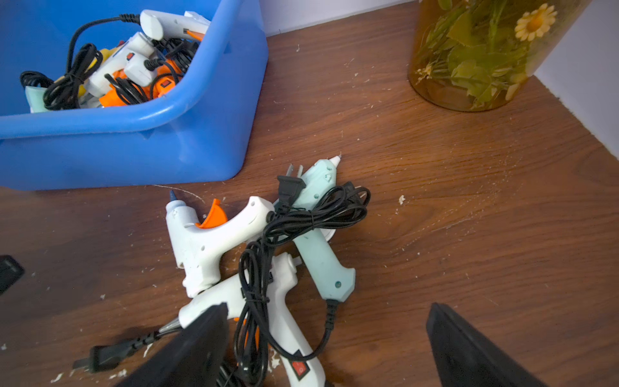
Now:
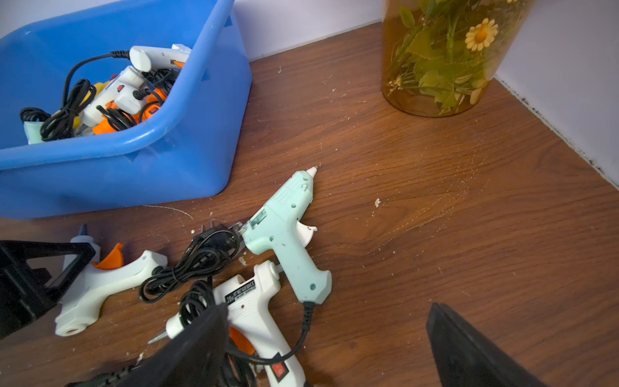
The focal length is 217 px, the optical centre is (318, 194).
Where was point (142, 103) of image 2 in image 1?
[153, 74]
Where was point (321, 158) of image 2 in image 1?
[342, 148]
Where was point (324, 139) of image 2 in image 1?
[345, 127]
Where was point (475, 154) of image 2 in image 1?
[508, 155]
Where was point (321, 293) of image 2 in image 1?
[346, 292]
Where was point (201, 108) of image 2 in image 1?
[220, 85]
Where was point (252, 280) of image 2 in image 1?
[270, 272]
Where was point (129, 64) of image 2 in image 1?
[138, 30]
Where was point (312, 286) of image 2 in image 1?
[338, 284]
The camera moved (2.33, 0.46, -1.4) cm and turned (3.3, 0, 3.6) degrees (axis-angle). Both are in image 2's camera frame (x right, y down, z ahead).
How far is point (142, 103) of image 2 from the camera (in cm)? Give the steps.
Match in image 1: (153, 74)
Lens distortion: small, but non-square pixels can throw off triangulation
Estimated depth ≈ 28.2 cm
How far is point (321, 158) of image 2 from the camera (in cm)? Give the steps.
Match in image 1: (342, 148)
Lens distortion: small
Corrected for the turn = (342, 148) rotated by (-3.3, 0, -3.6) degrees = (339, 160)
Parallax in x = 339 − 321 = 18 px
Pixels from centre = 339 − 318 = 21 px
Depth = (focal length × move right − pixels from centre × move ahead) / parallax = (217 × 2.33 − 21 × (-1.4)) / 18 = (505.61 − (-29.4)) / 18 = 535.01 / 18 = 29.7 cm
